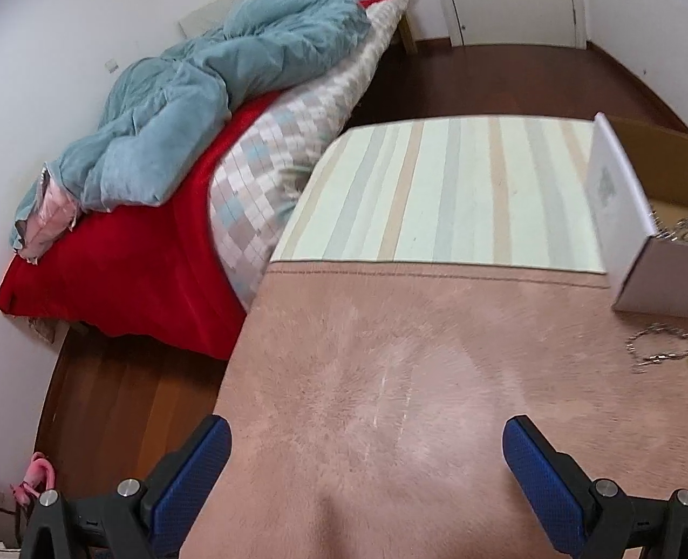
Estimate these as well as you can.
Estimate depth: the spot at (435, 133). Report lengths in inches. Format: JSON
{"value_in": 12.5}
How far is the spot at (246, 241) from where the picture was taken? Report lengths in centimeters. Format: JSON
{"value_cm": 35.2}
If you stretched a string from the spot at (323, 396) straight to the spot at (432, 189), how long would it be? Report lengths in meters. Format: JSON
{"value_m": 0.188}
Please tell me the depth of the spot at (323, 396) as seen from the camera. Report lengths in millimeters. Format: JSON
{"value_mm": 194}
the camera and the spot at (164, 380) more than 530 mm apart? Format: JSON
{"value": true}
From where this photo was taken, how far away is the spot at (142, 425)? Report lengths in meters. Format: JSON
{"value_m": 0.803}
